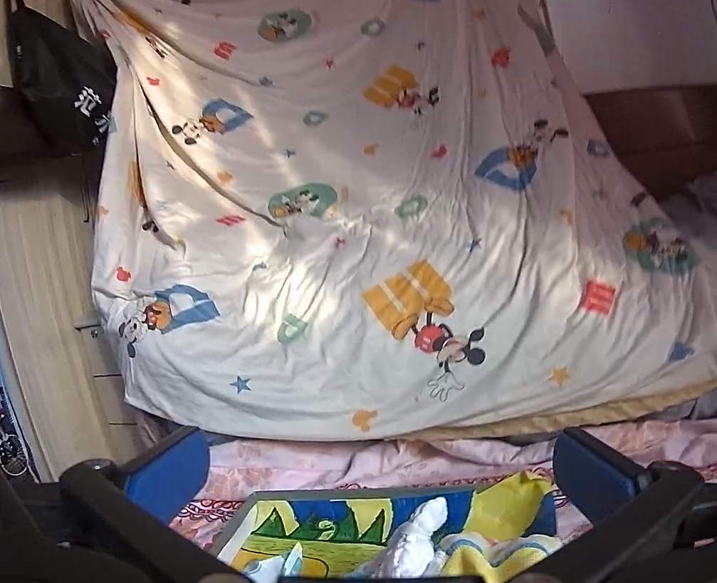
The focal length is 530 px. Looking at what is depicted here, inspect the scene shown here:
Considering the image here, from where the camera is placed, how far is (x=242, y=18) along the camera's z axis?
48.15 inches

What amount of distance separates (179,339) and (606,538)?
30.76 inches

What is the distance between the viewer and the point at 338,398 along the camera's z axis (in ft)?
2.240

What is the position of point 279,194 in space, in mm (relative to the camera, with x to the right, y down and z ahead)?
(-157, -190, 1037)

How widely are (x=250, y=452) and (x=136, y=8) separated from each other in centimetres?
120.8

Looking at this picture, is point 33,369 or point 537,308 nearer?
point 537,308

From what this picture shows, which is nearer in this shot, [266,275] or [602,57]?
[266,275]

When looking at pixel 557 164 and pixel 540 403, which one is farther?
pixel 557 164

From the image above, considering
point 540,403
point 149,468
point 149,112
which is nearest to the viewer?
point 149,468

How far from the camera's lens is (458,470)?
641mm

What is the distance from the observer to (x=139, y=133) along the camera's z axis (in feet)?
3.562

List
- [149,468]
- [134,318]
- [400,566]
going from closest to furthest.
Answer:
[149,468], [400,566], [134,318]

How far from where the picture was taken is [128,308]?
836 millimetres

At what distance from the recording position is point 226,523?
0.638 meters

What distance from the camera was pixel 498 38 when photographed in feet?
3.214

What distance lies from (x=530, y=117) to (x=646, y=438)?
0.590 meters

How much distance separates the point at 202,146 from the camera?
1096mm

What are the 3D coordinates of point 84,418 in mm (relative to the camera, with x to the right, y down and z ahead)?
(-736, 329, 1260)

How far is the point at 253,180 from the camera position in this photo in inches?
41.88

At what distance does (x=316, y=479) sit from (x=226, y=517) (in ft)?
0.439

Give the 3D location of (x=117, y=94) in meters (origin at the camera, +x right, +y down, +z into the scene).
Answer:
(-0.575, -0.463, 1.108)

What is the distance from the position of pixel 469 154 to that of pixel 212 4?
0.856 m

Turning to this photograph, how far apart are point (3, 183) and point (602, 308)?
1310mm
